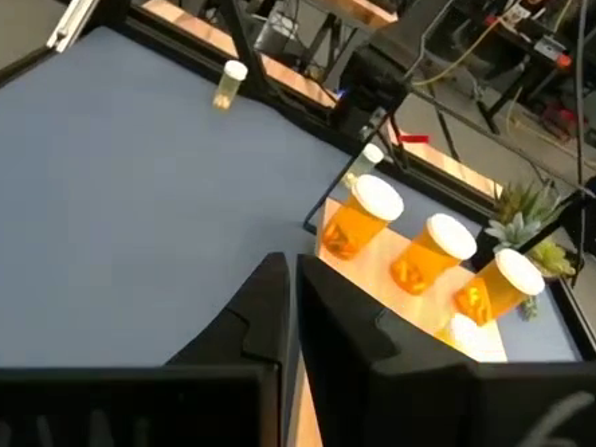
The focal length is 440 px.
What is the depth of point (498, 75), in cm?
359.1
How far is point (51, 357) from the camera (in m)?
0.269
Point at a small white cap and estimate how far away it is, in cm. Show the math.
Pixel: (376, 196)
Opposite edges: (355, 182), (400, 212)
Span in the image = √((400 - 355)² + (212 - 182)²) = 54 px
Actual span ≈ 4.3 cm
Distance = focal length × actual span / span in the image = 440 × 4.3 / 54 = 35.0 cm
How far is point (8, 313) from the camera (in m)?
0.276
